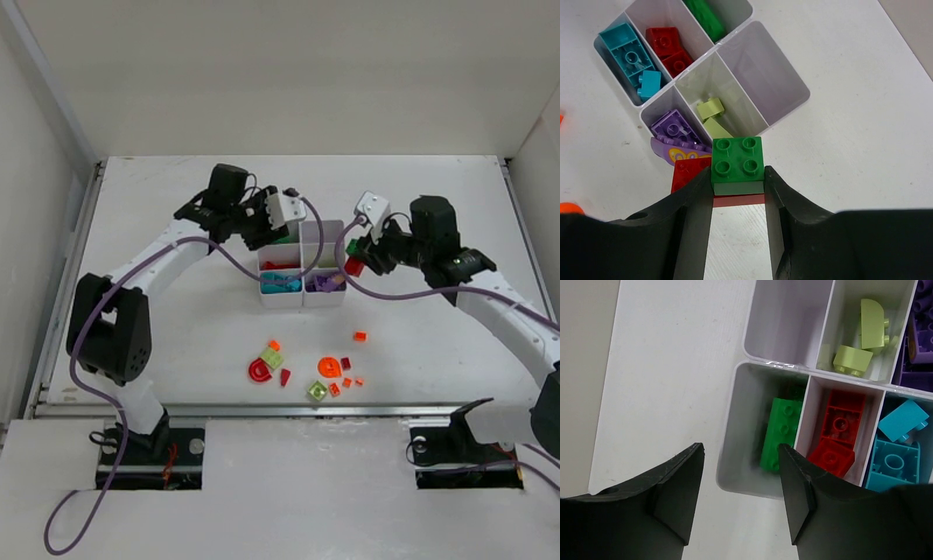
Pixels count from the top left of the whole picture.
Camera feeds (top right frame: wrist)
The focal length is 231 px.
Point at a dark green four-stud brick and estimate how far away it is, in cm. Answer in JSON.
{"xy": [738, 158], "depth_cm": 14.0}
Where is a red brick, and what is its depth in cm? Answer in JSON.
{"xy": [689, 170], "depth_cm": 16.3}
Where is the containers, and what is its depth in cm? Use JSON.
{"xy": [764, 87], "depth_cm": 28.2}
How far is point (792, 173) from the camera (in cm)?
34.2
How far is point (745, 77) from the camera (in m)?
0.308
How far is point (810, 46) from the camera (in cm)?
38.8
